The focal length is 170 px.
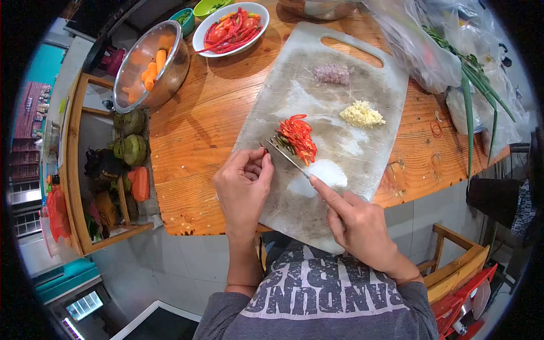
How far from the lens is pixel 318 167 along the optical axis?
265mm

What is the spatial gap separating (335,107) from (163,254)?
1597 millimetres

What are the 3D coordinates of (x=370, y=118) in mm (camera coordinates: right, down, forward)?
(147, -82, 234)

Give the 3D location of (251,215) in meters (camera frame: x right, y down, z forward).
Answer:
(-0.031, 0.057, 0.221)

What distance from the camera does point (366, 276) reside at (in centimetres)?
20.4

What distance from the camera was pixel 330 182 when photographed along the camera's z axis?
0.855 feet

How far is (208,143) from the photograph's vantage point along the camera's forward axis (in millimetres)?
301

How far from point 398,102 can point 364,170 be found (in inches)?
5.70

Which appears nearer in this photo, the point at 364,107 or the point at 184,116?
the point at 364,107

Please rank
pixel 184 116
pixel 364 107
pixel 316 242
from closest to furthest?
pixel 364 107 < pixel 316 242 < pixel 184 116

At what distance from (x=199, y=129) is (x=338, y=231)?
0.961 ft

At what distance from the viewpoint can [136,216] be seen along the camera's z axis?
1.148 m

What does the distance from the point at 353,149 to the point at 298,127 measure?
0.094 m

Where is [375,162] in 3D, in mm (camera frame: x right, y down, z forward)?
(161, -13, 249)

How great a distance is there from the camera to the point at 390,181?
0.838 ft

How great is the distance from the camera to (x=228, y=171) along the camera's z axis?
0.684 feet

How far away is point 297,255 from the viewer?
0.342 metres

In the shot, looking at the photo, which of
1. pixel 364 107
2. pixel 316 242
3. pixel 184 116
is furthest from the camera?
pixel 184 116

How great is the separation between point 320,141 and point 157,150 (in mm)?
339

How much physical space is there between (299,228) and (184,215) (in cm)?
22.8

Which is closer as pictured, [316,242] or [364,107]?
[364,107]

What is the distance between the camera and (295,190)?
0.271m
